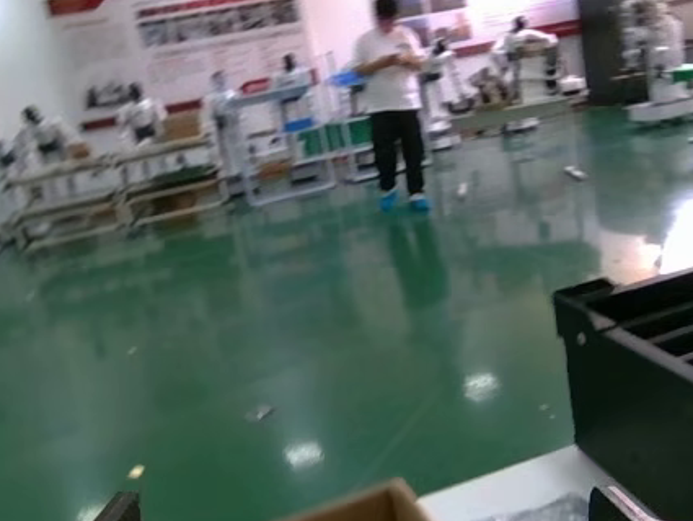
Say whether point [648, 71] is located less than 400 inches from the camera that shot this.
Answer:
Yes
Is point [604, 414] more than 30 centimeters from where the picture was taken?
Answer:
Yes
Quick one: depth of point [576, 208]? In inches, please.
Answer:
172.4
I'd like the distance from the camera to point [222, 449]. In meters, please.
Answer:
2.344
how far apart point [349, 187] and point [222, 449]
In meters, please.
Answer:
4.613
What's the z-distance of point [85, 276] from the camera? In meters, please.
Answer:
5.070
